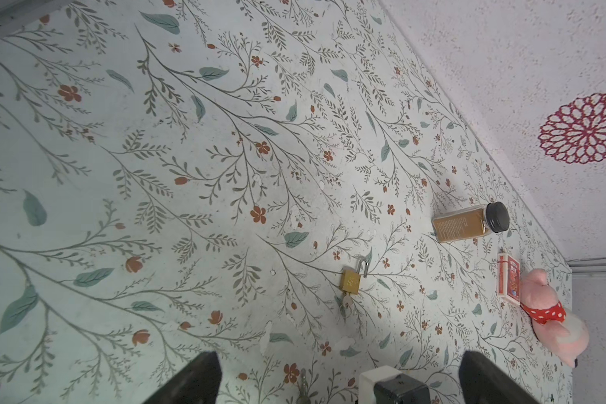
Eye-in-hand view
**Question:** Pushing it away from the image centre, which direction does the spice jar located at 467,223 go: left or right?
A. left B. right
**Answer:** B.

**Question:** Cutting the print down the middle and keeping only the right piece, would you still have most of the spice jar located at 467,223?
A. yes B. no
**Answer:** A.

